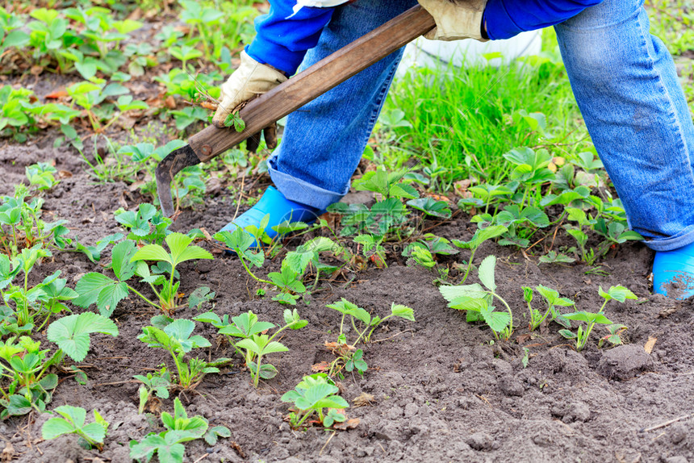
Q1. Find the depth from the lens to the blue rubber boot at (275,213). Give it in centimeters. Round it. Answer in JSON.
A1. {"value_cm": 164}

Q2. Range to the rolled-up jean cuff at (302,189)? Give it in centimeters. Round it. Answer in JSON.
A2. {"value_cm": 163}

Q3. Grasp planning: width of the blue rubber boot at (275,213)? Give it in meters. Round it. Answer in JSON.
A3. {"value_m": 0.09}

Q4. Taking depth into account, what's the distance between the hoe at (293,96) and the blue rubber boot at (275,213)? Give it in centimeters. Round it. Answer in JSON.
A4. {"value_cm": 29}

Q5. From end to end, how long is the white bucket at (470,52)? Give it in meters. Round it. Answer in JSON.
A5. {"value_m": 0.32}

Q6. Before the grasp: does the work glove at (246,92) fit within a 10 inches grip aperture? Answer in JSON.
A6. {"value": true}

